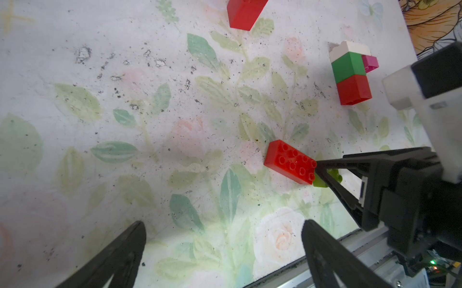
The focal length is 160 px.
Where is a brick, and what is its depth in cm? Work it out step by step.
Position in the image: (286, 160)
Endpoints: (267, 150), (314, 174)
Apparent size = √((314 - 267)² + (174 - 150)²) = 53 px
Real size ≈ 6.6 cm
Depth = focal length · real size / apparent size = 160 · 6.6 / 53 = 19.9 cm
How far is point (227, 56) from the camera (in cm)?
21.8
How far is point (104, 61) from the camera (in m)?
0.163
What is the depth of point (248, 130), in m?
0.209
